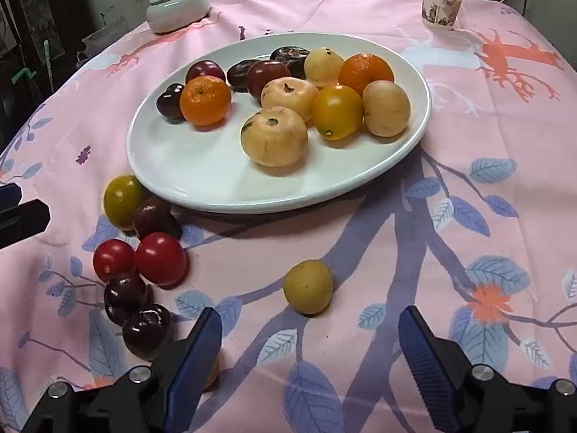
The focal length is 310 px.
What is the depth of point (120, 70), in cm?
39.4
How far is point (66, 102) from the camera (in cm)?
36.1
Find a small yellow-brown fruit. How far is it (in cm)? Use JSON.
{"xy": [307, 286], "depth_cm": 14.8}
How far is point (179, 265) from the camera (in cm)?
16.7
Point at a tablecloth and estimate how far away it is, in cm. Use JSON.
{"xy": [543, 166], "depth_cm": 19.5}
